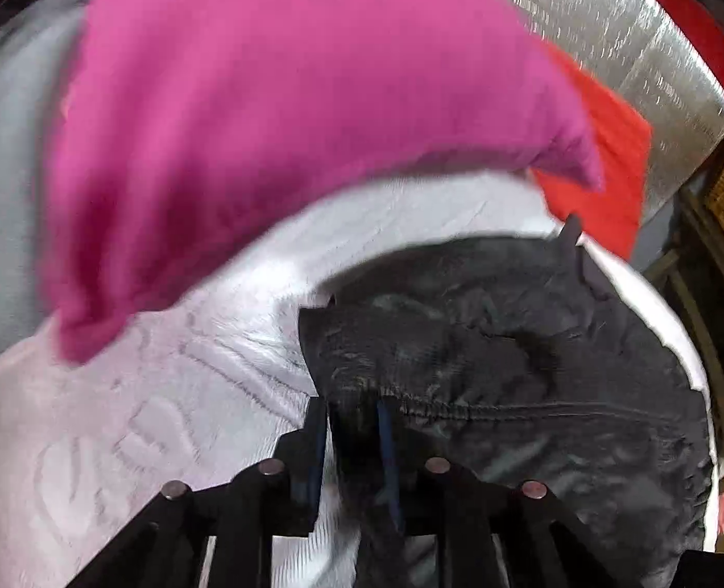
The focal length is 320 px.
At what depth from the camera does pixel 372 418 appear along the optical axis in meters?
0.12

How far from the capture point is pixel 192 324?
16.1 cm

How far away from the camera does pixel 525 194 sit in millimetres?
250

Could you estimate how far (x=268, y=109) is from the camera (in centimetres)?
7.6

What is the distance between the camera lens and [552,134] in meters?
0.15

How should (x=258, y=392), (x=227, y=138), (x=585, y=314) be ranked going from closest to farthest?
(x=227, y=138) < (x=258, y=392) < (x=585, y=314)

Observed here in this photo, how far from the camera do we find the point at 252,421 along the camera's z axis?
0.14 meters

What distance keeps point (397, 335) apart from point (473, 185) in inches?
5.62

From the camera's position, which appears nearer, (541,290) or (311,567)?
(311,567)

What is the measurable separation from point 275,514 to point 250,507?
11 mm

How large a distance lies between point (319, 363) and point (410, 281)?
78mm

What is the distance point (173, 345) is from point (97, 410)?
5.7 centimetres

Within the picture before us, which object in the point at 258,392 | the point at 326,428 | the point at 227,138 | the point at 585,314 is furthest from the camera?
the point at 585,314

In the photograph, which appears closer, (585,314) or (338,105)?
(338,105)

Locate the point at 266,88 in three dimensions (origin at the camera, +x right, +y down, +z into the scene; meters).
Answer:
(-0.025, -0.058, 0.072)

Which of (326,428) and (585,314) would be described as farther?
(585,314)

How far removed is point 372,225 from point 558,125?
0.452 ft

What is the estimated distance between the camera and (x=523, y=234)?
24.0 cm

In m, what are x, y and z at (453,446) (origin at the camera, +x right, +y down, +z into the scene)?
(0.044, 0.070, 0.132)

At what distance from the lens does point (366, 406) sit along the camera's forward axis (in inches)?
4.91

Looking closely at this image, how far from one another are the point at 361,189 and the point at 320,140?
11.6cm

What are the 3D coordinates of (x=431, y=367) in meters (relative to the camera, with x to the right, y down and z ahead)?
(0.034, 0.035, 0.150)

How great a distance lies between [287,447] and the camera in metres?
0.09
